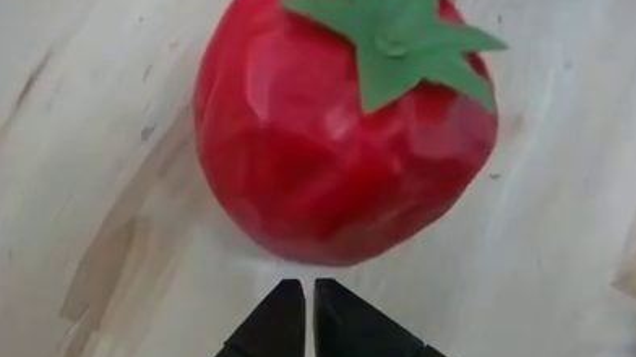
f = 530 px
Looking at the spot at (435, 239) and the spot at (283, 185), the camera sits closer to the spot at (283, 185).
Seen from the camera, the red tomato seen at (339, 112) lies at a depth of 9.0 centimeters.
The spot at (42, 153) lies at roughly 13.0 centimeters from the camera.
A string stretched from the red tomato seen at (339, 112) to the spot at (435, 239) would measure 8.4 centimeters.
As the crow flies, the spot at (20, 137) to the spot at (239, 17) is 7.2 centimeters.
